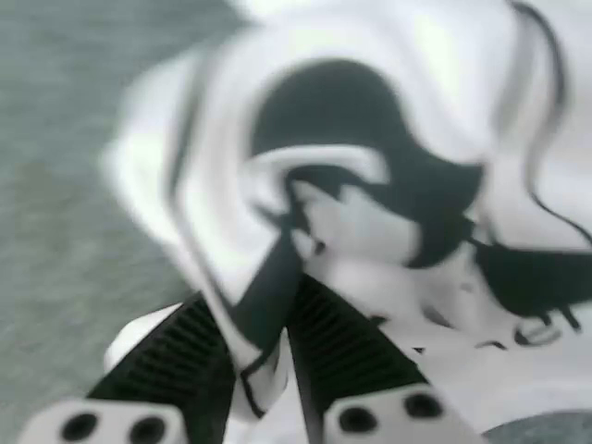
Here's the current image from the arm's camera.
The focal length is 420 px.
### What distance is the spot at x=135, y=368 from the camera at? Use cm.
The camera is 8.7 cm from the spot at x=135, y=368.

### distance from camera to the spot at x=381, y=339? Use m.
That's 0.096 m.

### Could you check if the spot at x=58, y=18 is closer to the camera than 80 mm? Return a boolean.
False

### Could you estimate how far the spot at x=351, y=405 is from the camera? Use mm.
The spot at x=351, y=405 sits about 74 mm away.

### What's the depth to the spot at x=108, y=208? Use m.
The depth is 0.133 m.

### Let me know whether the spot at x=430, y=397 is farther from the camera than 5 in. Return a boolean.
False

